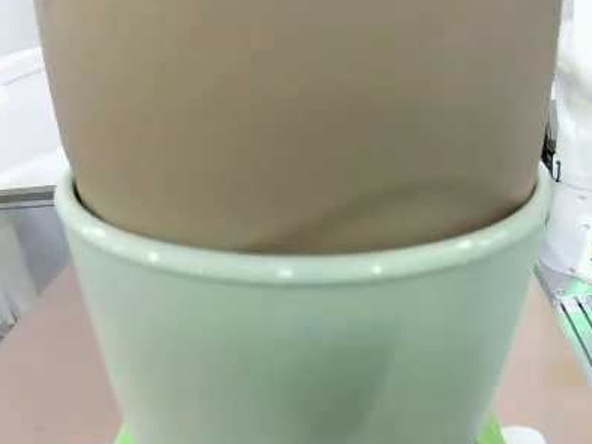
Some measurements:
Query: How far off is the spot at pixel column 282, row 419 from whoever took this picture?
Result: 70 millimetres.
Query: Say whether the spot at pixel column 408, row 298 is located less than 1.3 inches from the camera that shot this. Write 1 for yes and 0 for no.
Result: 0
